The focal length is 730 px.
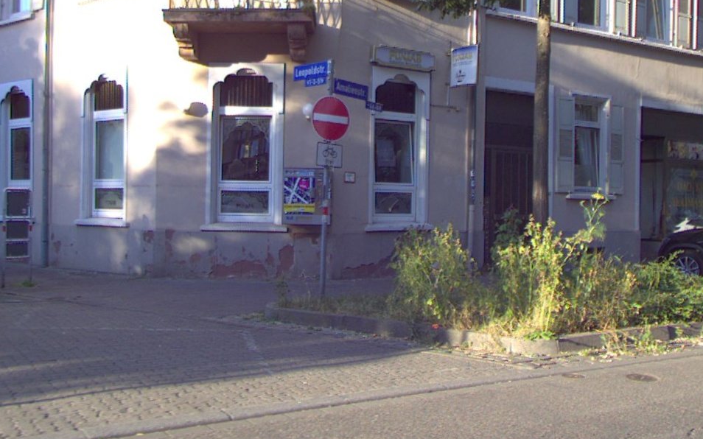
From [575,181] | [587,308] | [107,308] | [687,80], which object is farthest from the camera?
[687,80]

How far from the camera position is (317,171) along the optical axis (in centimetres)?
1360

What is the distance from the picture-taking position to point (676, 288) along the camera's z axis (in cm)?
1007

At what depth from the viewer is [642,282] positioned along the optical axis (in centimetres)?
1015

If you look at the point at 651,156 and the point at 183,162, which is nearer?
the point at 183,162

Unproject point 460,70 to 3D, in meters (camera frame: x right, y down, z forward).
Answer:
(2.20, -2.95, 14.97)

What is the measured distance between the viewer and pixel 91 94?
15295 mm

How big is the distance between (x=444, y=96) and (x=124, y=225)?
23.5ft

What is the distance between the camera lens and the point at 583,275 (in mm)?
10013

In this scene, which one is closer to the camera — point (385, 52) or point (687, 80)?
point (385, 52)

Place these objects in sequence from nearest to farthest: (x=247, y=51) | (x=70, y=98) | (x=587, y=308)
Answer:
(x=587, y=308) → (x=247, y=51) → (x=70, y=98)

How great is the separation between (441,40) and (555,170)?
4.37m

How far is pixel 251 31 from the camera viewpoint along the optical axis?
14.0 meters

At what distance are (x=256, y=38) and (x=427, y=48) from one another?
369 cm

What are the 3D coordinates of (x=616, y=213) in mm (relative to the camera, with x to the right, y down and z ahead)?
(6676, -162, 18901)

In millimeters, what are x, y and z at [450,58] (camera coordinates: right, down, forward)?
(2052, -3247, 15277)

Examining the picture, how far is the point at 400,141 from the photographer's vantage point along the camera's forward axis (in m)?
15.7

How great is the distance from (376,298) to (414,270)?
3.28 ft

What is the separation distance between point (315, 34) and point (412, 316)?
23.5 ft

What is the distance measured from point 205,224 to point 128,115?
8.72 ft

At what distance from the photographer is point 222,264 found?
1403cm

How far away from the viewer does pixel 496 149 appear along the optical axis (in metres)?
16.8

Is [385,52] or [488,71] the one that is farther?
[488,71]
